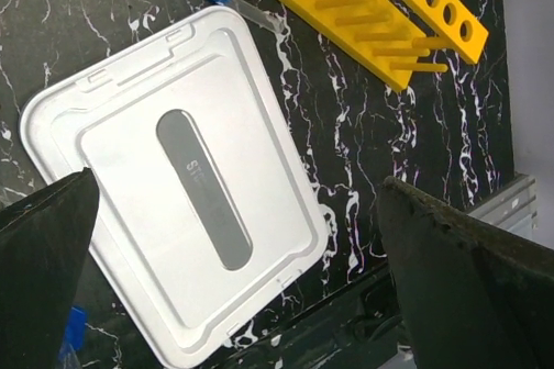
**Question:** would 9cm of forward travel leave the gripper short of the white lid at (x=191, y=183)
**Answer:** yes

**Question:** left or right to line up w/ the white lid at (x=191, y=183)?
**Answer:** left

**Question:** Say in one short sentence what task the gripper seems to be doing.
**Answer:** The open gripper seems to be lining up to handle a storage box or its lid.

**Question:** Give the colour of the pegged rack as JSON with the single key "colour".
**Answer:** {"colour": "yellow"}

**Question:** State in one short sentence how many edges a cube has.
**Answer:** A cube has twelve edges.

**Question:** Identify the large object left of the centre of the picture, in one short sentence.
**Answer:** It is a white plastic lid with a grey oval panel, apparently on a storage box.

